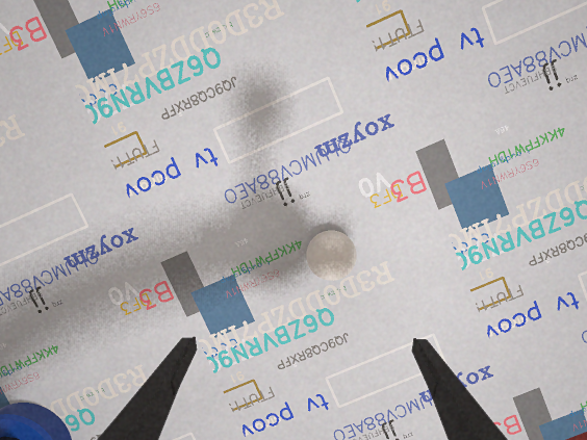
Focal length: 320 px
Is point (103, 204) set back farther from the camera than the ball at (331, 255)?
yes

Roughly how far is the ball at (331, 255) from point (103, 204) in the actual scene?
about 21.3cm

Camera distance of point (102, 329)?
about 30.5cm

How far do you reckon point (413, 324) is from point (492, 33)?
about 26.6cm

